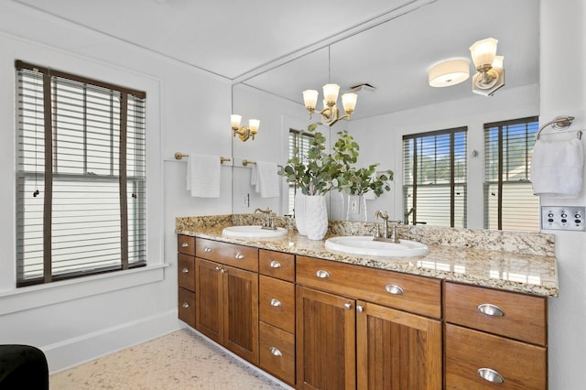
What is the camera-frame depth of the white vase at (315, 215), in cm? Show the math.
Opposite edges: (316, 195), (317, 240)
Physical span across the view ≈ 29.8 cm
Span in pixels = √((317 − 316)² + (240 − 195)²) = 45 px
Focal length ≈ 300 px
Distance from the camera = focal length × physical span / span in pixels = 300 × 29.8 / 45 = 198.7 cm
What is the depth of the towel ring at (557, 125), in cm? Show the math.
Opposite edges: (536, 134), (575, 118)
Physical span across the view ≈ 17.8 cm
Span in pixels = √((575 − 536)² + (134 − 118)²) = 42 px
Distance from the camera = focal length × physical span / span in pixels = 300 × 17.8 / 42 = 127.1 cm
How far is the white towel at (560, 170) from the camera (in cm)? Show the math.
Opposite edges: (557, 140), (557, 195)
Physical span across the view ≈ 22.6 cm
Span in pixels = 195 − 140 = 55 px
Distance from the camera = focal length × physical span / span in pixels = 300 × 22.6 / 55 = 123.3 cm
